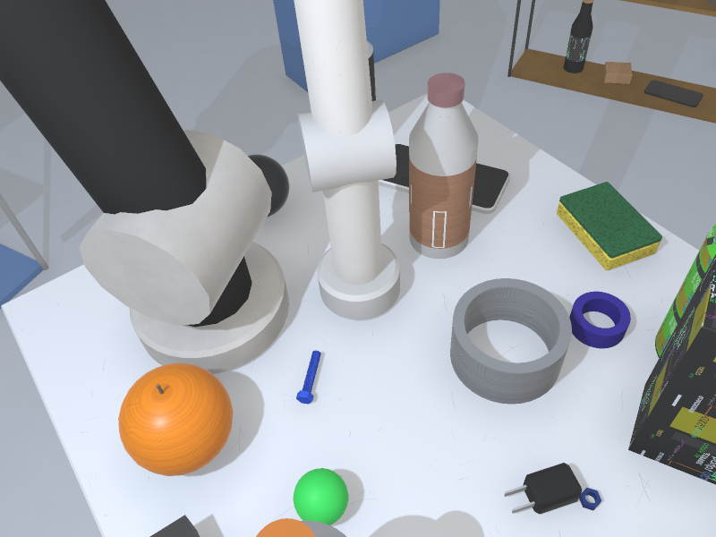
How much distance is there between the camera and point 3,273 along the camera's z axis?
5.013ft

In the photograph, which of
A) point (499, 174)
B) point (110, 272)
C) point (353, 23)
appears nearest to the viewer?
point (353, 23)

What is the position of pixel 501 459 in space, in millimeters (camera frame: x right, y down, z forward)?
(111, 147, 485)

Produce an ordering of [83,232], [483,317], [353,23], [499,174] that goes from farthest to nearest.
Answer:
1. [83,232]
2. [499,174]
3. [483,317]
4. [353,23]

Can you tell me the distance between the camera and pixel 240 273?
534 millimetres

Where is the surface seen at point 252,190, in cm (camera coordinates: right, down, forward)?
(-8.5, -6.3, 50.7)

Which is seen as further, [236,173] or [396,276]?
[396,276]

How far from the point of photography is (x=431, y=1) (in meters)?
2.051

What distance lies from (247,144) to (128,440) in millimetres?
1467

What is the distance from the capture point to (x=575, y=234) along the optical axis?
0.627 metres

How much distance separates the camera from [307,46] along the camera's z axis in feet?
1.348

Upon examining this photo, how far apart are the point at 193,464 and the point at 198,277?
0.137m

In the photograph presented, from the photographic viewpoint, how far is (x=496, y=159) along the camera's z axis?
71.6 centimetres

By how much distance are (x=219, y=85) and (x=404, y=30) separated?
0.630 meters

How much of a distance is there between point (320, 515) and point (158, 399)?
14.1 centimetres

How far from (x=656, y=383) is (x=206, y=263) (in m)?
0.338

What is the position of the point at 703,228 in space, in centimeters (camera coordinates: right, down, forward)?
(82.5, -9.5, 150.0)

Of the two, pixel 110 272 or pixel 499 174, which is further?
pixel 499 174

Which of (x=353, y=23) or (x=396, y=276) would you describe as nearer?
(x=353, y=23)

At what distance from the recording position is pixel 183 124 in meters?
1.911

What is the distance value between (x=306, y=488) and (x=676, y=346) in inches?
10.69

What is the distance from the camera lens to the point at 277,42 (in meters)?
2.195

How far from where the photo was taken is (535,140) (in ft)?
5.754
